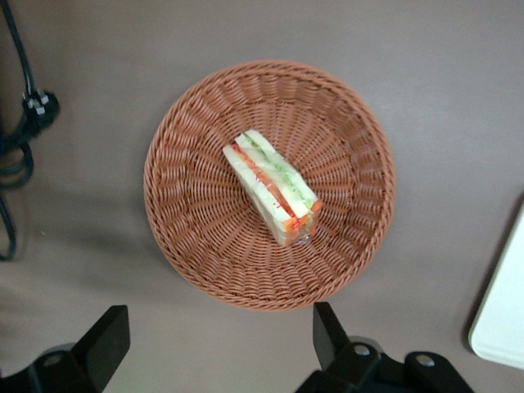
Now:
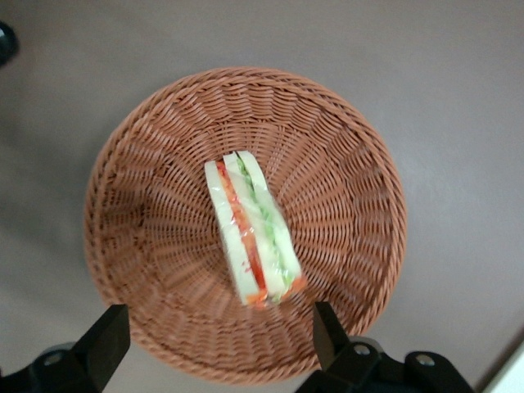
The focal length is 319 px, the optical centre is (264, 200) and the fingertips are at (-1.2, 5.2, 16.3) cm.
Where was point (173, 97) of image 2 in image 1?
[186, 105]
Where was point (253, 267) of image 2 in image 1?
[282, 204]
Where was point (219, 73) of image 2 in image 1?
[214, 76]
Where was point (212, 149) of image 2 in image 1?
[224, 136]
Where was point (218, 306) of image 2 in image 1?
[265, 256]
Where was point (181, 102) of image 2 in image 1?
[192, 107]
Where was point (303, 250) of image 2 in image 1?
[317, 192]
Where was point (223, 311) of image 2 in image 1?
[269, 259]
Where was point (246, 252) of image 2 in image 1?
[273, 196]
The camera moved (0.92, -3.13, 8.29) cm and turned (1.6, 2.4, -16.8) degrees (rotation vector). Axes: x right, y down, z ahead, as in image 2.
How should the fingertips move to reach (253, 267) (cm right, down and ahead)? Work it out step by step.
In image 1: (282, 204)
Lens distortion: small
Without the rotation = (282, 204) rotated by (-1.6, -2.4, 16.8) degrees = (266, 216)
Disparity in y = 216 - 267 = -51 px
Pixels from centre = 216 - 200 = 16 px
Depth = (focal length · move down - pixels from centre · move ahead) / disparity = (319 · (-3.13) - 16 · 8.29) / (-51) = (-998.47 - 132.64) / (-51) = -1131.11 / (-51) = 22.2 cm
Right of the camera = (x - centre x) · depth / focal length = (253 - 264) · 22.2 / 319 = -0.8 cm
Down from the camera = (y - centre y) · depth / focal length = (267 - 200) · 22.2 / 319 = 4.7 cm
From the fingertips = (right, down, depth) - fingertips = (-0.8, 4.7, 22.2) - (-1.2, 5.2, 16.3) = (0.4, -0.5, 5.9) cm
If I closed now, would that point be between the fingertips? no
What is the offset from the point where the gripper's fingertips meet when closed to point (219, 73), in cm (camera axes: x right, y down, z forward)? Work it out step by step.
In image 1: (214, 76)
Lens distortion: small
Without the rotation = (214, 76) rotated by (-1.6, -2.4, 16.8) degrees = (238, 74)
Disparity in x = 238 - 219 = 19 px
Pixels from centre = 238 - 264 = -26 px
Depth = (focal length · move right - pixels from centre · move ahead) / disparity = (319 · 0.92 - (-26) · 8.29) / 19 = (293.48 - (-215.54)) / 19 = 509.02 / 19 = 26.8 cm
Right of the camera = (x - centre x) · depth / focal length = (219 - 264) · 26.8 / 319 = -3.8 cm
Down from the camera = (y - centre y) · depth / focal length = (73 - 200) · 26.8 / 319 = -10.7 cm
From the fingertips = (right, down, depth) - fingertips = (-3.8, -10.7, 26.8) - (-1.2, 5.2, 16.3) = (-2.6, -15.9, 10.5) cm
If I closed now, would that point be between the fingertips? no
